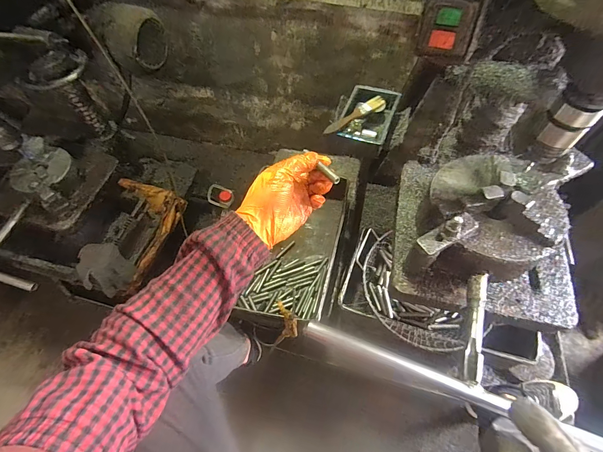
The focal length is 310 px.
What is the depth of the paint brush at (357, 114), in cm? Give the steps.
Opposite edges: (323, 131), (385, 102)
Actual size parallel to the image plane ≈ 13.5 cm
Size in pixels = √((385 − 323)² + (131 − 102)²) = 68 px
Distance = focal length × actual size ÷ size in pixels = 310 × 13.5 ÷ 68 = 61.5 cm
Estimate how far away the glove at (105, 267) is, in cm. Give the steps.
Opposite edges: (75, 269), (135, 269)
Actual size parallel to the image plane ≈ 17.9 cm
Size in pixels = 135 − 75 = 60 px
Distance = focal length × actual size ÷ size in pixels = 310 × 17.9 ÷ 60 = 92.5 cm
